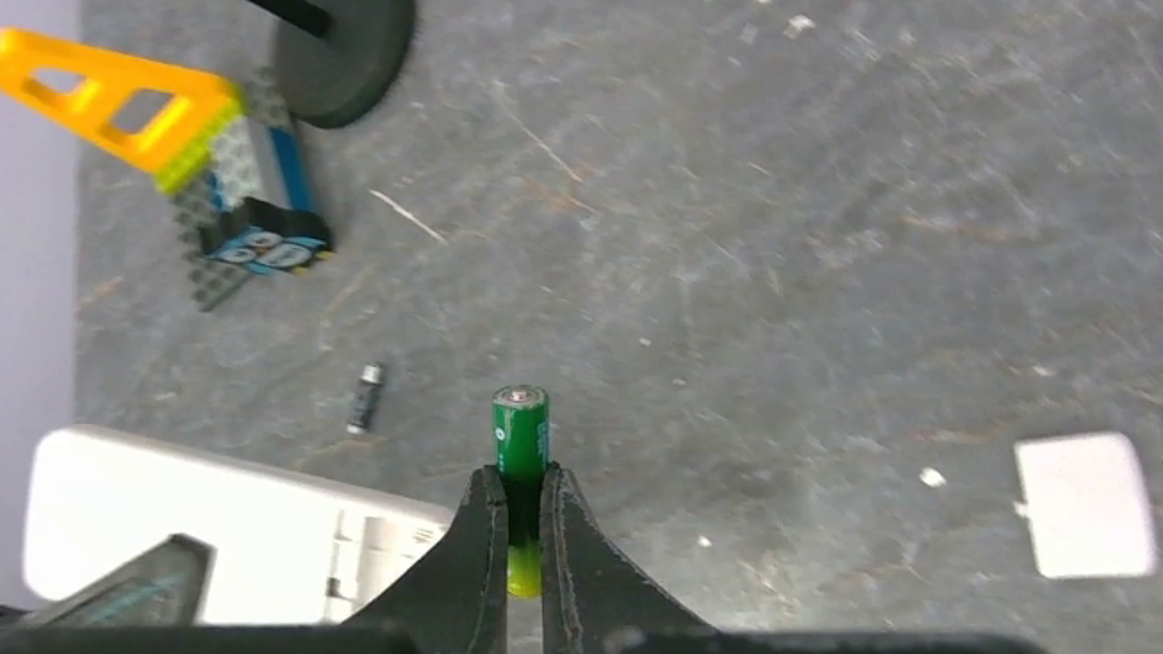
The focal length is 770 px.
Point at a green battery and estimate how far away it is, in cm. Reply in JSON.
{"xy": [521, 403], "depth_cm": 13.5}
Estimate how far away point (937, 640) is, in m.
0.033
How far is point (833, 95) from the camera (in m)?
0.328
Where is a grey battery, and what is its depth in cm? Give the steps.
Position in the image: (370, 385)
Endpoints: (356, 433), (376, 364)
Span in the image = √((376 − 356)² + (433 − 364)²) = 72 px
Physical span ≈ 4.3 cm
Depth = focal length × physical span ÷ span in the image = 770 × 4.3 ÷ 72 = 46.0 cm
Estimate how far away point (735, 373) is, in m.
0.345
